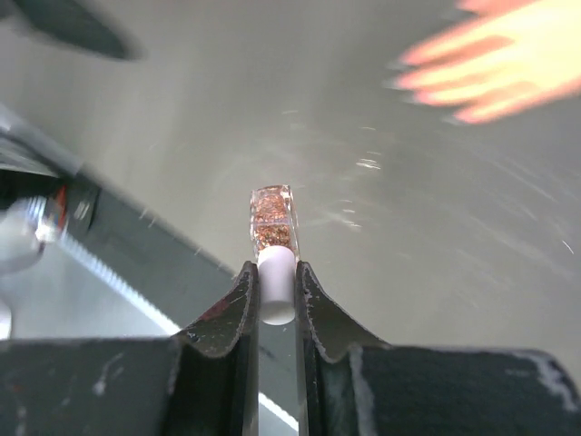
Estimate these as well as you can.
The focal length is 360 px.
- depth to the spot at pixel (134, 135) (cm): 43.8
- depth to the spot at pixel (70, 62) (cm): 46.0
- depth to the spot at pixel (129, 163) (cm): 45.0
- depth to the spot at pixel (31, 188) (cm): 47.4
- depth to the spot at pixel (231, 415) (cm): 6.2
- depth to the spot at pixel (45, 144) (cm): 51.1
